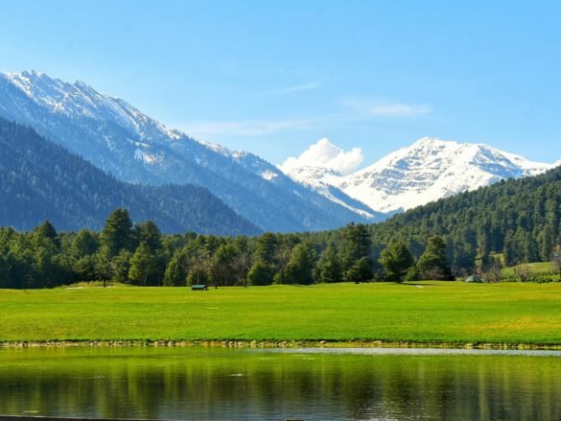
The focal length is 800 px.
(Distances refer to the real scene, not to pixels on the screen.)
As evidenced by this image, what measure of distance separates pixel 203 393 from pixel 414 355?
27291mm

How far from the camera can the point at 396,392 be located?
4811 centimetres

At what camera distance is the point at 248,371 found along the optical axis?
58267 mm

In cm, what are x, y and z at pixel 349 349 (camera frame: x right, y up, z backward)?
(643, -1303, -7521)

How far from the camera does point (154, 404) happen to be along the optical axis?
43834 mm

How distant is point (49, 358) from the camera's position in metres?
69.2

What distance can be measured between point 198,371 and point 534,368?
24591 mm

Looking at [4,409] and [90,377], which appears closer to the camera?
[4,409]

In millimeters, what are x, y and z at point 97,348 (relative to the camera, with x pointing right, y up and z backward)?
(-18081, -13654, -78585)

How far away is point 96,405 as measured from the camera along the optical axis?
43758 mm

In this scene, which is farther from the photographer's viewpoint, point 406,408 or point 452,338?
point 452,338

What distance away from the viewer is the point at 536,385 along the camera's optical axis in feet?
164

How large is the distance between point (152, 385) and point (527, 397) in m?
22.9

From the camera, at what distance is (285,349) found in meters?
76.4

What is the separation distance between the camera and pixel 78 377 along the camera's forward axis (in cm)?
5544

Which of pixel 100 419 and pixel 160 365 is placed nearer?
pixel 100 419

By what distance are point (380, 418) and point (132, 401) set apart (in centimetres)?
1414

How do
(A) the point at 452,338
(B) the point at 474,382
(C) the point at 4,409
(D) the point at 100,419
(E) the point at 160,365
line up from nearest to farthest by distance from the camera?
(D) the point at 100,419, (C) the point at 4,409, (B) the point at 474,382, (E) the point at 160,365, (A) the point at 452,338

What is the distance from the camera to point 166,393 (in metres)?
47.7

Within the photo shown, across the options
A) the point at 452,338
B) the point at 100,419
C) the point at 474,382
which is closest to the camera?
the point at 100,419

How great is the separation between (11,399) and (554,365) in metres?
39.3

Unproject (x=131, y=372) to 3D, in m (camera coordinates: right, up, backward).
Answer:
(-10.83, -11.82, -58.08)

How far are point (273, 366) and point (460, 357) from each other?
55.9ft
